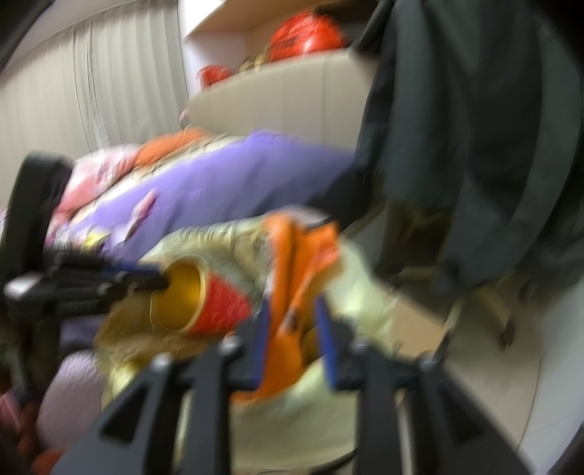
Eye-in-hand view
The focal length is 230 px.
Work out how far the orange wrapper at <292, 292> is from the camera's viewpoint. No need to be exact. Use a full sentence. The orange wrapper at <292, 292> has a depth from the camera of 5in.
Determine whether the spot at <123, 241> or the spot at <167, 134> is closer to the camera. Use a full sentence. Between the spot at <123, 241> and the spot at <167, 134>, the one closer to the camera is the spot at <123, 241>.
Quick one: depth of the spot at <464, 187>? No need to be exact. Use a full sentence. The distance between the lens and the spot at <464, 187> is 10in.
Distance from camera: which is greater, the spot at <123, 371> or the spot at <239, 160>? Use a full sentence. Of the spot at <123, 371> and the spot at <239, 160>, the one sitting further away is the spot at <239, 160>.
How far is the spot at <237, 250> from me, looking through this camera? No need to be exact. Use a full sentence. The spot at <237, 250> has a depth from the camera of 9in.
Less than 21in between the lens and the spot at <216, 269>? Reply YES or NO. YES
